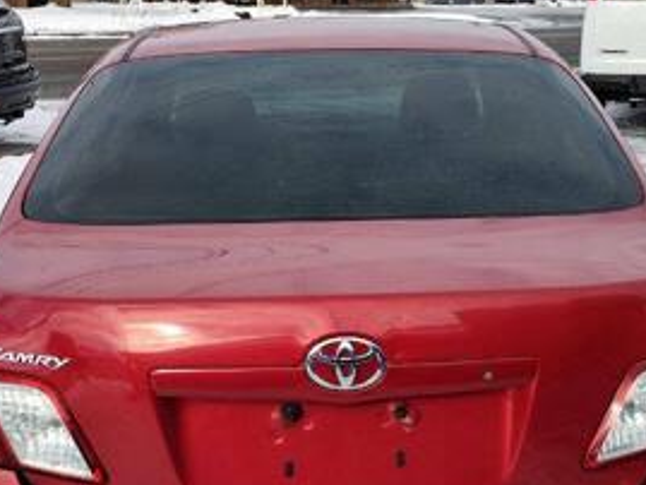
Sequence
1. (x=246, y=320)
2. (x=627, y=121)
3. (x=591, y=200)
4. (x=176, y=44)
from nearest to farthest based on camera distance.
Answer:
(x=246, y=320), (x=591, y=200), (x=176, y=44), (x=627, y=121)

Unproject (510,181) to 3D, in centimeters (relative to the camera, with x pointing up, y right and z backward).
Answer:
(14, 43, -265)

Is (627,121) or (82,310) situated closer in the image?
(82,310)

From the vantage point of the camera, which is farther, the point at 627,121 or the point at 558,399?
the point at 627,121

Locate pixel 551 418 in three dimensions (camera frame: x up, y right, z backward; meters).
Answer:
(-0.32, 0.41, -2.05)

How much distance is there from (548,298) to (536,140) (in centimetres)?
88

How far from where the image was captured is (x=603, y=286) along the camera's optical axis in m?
2.12

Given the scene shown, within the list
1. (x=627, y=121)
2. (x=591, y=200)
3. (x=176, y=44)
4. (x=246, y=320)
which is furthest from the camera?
(x=627, y=121)

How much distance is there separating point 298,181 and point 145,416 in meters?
0.77

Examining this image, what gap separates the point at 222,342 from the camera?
201 cm

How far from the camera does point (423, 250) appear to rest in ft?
7.32

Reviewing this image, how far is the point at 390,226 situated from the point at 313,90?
815 mm

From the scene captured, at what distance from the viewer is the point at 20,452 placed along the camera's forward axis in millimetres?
2122

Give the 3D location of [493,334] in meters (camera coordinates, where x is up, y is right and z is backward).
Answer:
(-0.16, 0.30, -2.02)

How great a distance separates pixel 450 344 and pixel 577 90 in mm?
1455

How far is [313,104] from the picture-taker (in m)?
3.02

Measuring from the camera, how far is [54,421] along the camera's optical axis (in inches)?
82.7

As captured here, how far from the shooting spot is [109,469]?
208 cm

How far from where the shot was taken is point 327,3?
65940 mm

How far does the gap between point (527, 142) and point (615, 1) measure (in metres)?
10.4

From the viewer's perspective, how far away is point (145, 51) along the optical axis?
11.1ft

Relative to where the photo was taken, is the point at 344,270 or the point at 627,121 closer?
the point at 344,270

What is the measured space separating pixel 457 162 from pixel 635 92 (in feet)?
34.0
